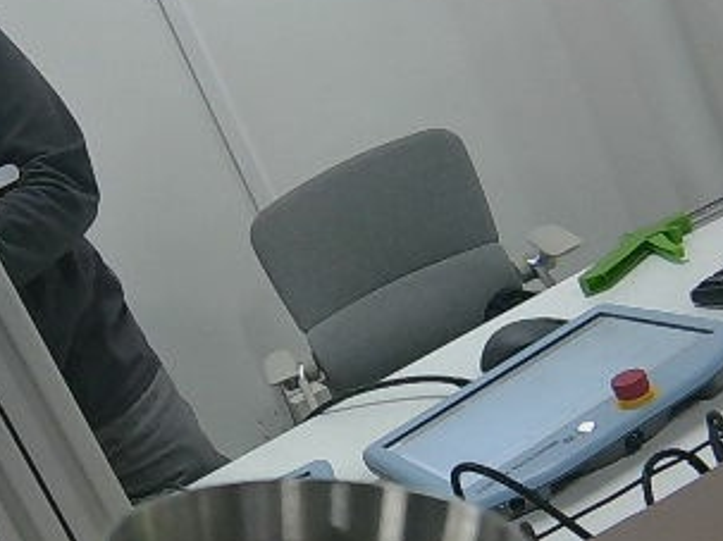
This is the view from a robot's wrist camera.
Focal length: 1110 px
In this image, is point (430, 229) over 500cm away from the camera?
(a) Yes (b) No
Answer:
b
